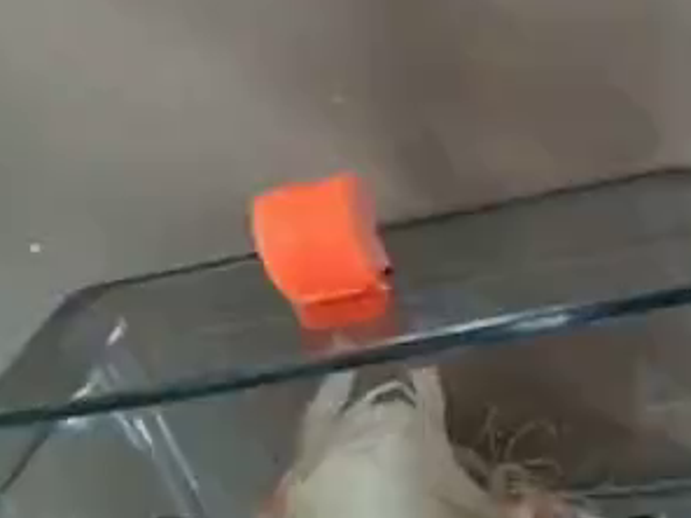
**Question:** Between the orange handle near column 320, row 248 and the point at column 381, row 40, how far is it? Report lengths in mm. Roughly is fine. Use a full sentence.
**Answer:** A string stretched from the point at column 381, row 40 to the orange handle near column 320, row 248 would measure 75 millimetres.

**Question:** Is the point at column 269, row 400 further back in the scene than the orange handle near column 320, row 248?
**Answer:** yes

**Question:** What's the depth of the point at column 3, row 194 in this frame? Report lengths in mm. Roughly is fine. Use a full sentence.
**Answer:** Judging by eye, the point at column 3, row 194 is 228 millimetres from the camera.

